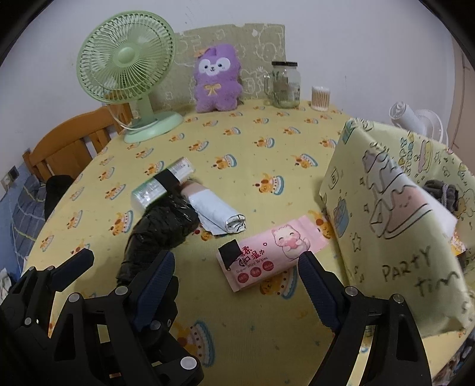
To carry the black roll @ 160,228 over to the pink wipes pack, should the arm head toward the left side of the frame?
No
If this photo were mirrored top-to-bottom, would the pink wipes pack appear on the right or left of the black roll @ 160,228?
Right
